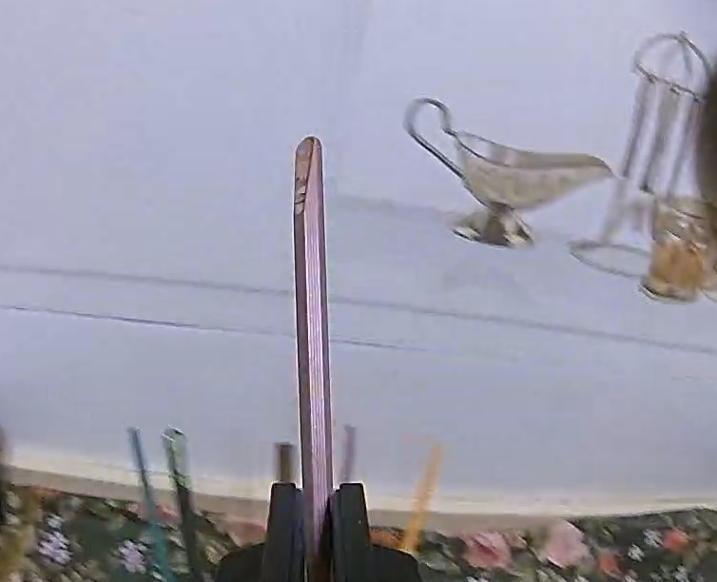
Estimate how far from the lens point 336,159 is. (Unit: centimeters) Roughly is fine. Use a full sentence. The z-distance from the camera to point 336,159 is 33 centimeters.
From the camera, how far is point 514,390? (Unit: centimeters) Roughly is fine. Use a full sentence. From where the picture was taken, point 514,390 is about 40 centimeters away.
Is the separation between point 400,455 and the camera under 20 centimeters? no
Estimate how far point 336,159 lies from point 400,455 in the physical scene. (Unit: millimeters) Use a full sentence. The real-world distance between point 400,455 and point 336,159 is approximately 222 millimeters.
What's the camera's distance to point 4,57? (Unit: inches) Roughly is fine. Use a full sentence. Relative to the camera, point 4,57 sits at a depth of 11 inches.
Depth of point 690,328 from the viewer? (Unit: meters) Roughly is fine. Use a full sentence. The range from the camera to point 690,328 is 0.40 meters.
